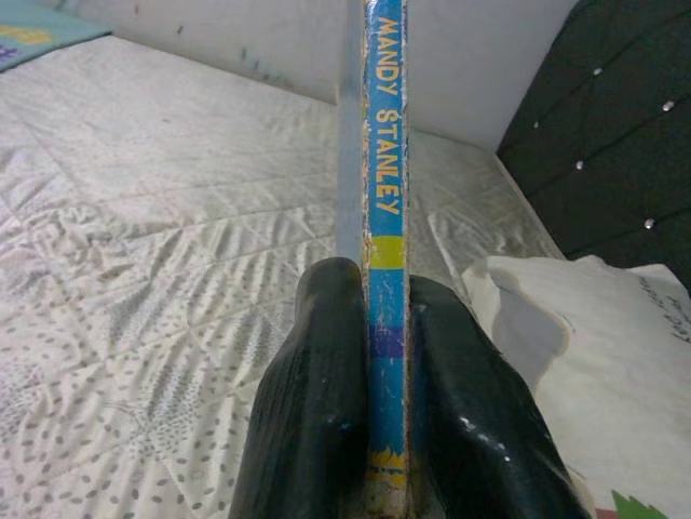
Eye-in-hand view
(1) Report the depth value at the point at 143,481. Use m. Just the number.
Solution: 0.394
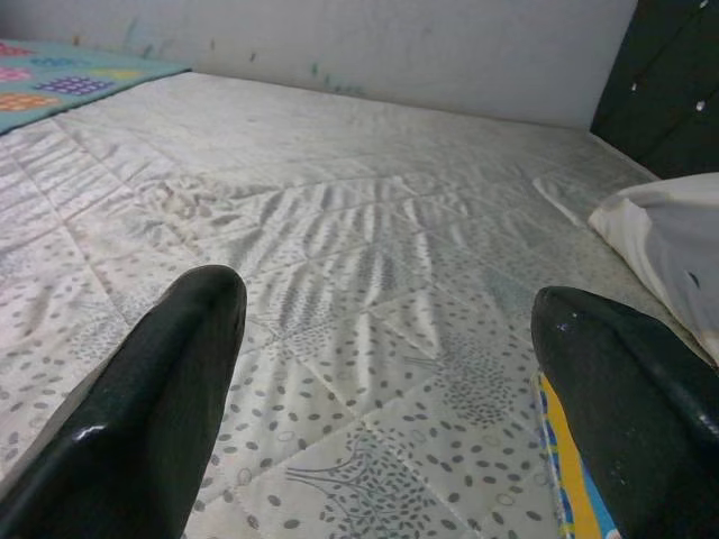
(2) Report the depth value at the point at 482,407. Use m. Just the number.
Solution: 0.363
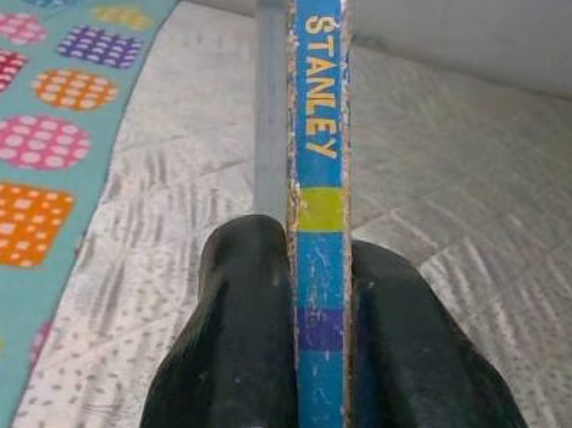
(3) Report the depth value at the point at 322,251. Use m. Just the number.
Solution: 0.074
